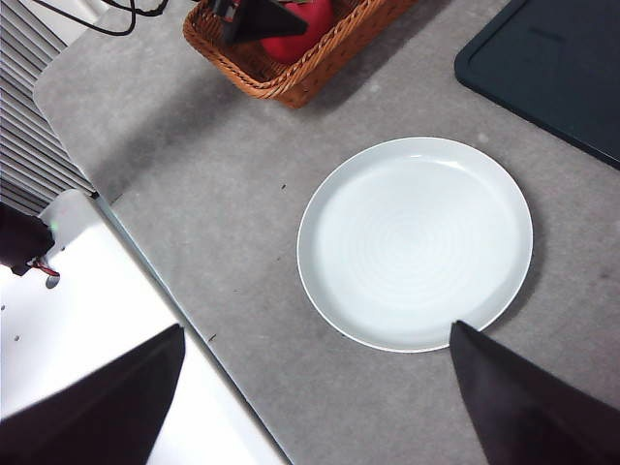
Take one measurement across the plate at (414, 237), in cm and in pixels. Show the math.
Real size ≈ 18.7 cm
Opposite edges: (308, 295), (520, 192)
Size in pixels = √((520 − 308)² + (295 − 192)²) = 236 px
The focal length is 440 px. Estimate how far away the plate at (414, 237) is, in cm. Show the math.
Depth = focal length × real size ÷ size in pixels = 440 × 18.7 ÷ 236 = 34.9 cm
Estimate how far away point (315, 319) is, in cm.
37.0
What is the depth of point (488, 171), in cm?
35.6
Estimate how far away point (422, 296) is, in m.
0.34
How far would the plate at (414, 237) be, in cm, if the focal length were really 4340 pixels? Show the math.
Depth = focal length × real size ÷ size in pixels = 4340 × 18.7 ÷ 236 = 343.9 cm
